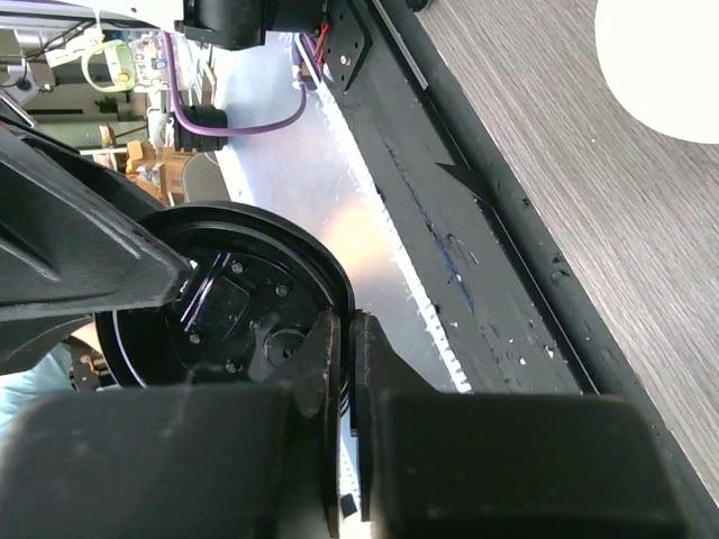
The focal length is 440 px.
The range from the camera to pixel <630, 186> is 9.6 in.
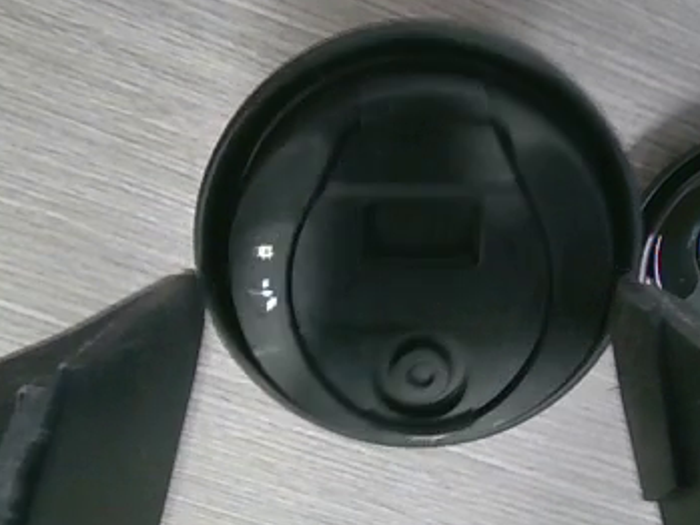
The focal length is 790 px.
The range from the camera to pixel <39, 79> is 9.4 in.
